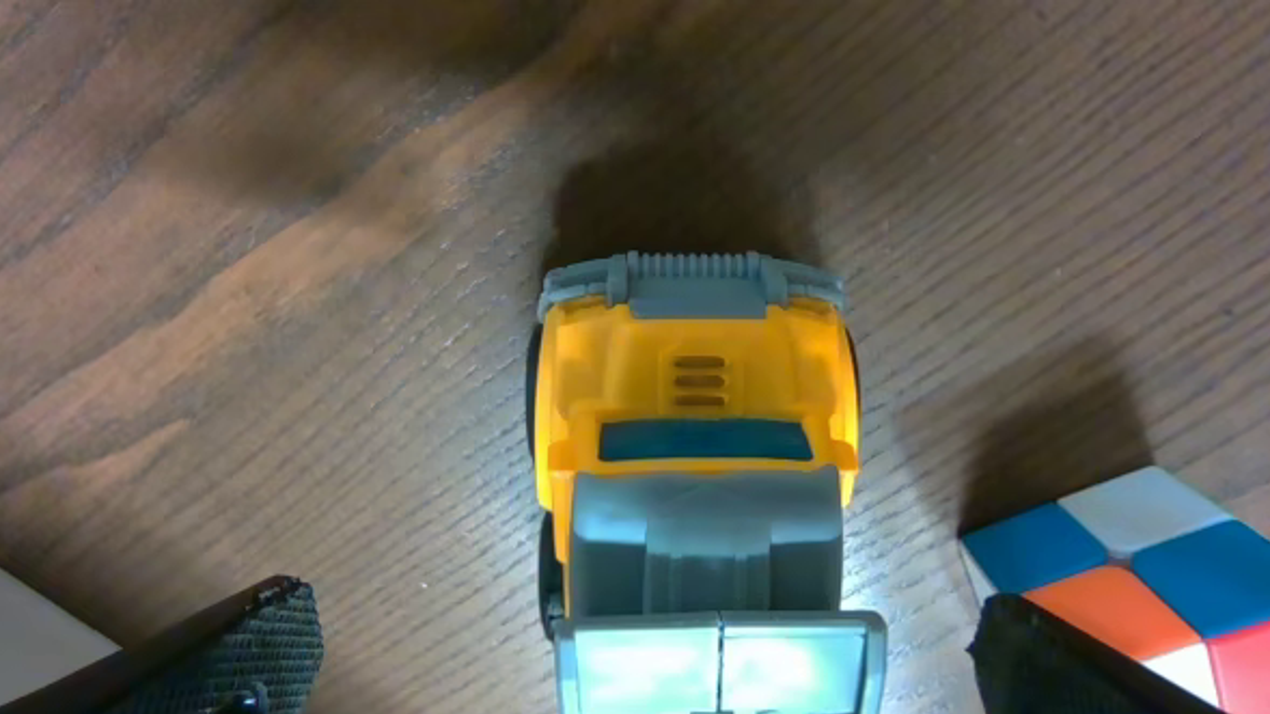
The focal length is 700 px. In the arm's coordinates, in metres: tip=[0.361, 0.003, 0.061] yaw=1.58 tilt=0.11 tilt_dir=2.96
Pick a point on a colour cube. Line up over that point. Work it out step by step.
Colour cube: pixel (1165, 583)
Going straight down, the gripper lands at: (639, 642)
Offset right in the picture ≈ 0.105 m
Offset up in the picture ≈ -0.017 m (measured in the arm's xy plane; from this camera angle, the point appears above the landing spot)
Picture right, in the arm's axes = (cos(yaw), sin(yaw)) = (cos(1.58), sin(1.58)) = (-0.009, 1.000)
Picture up, in the arm's axes = (-sin(yaw), cos(yaw)) = (-1.000, -0.009)
Move = offset right × picture right + offset up × picture up = 0.105 × (-0.009, 1.000) + (-0.017) × (-1.000, -0.009) = (0.016, 0.105) m
Goal = tip + move = (0.361, 0.003) + (0.016, 0.105) = (0.377, 0.108) m
Distance to move = √(0.016² + 0.105²) = 0.106 m
Already lined up (within 0.02 m)? 0.106 ≥ 0.02, so no
